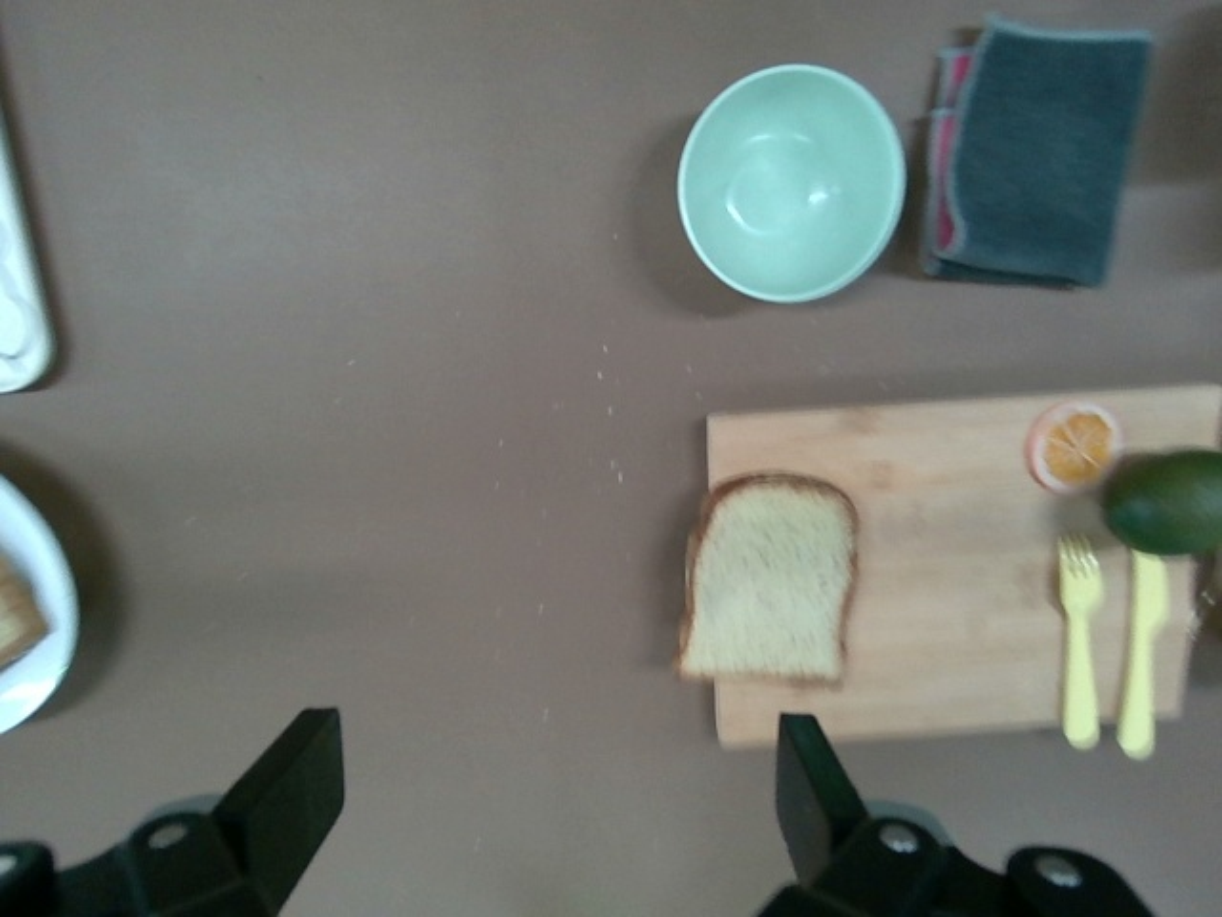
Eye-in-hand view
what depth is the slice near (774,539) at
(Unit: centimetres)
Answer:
Approximately 46.8 centimetres.
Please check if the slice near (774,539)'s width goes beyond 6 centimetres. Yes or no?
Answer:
Yes
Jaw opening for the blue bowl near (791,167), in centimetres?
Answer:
Probably around 12.0 centimetres.
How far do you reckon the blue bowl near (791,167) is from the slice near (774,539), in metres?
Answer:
Around 0.223 metres, point to point.
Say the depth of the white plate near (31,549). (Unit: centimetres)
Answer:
Somewhere near 47.2 centimetres.
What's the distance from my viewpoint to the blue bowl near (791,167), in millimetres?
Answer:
Its depth is about 423 millimetres.
